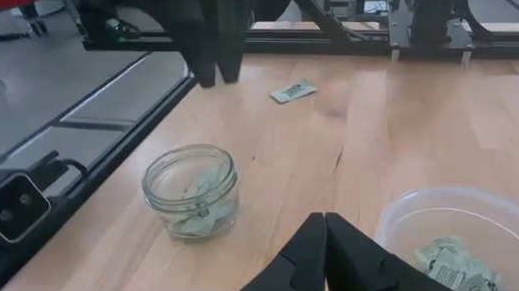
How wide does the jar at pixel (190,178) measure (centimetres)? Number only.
6.5
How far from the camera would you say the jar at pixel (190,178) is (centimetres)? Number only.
27.2
